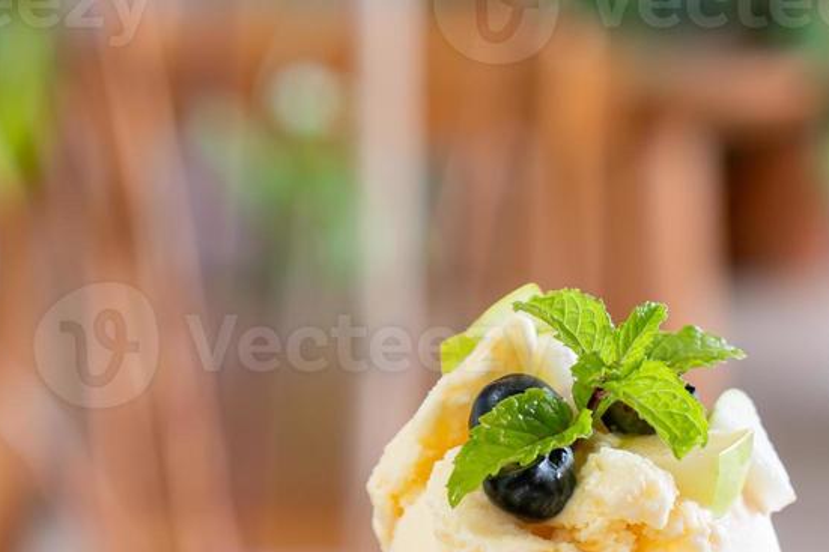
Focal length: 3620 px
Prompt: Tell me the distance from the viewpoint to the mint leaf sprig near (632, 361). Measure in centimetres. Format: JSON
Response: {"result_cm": 58.2}

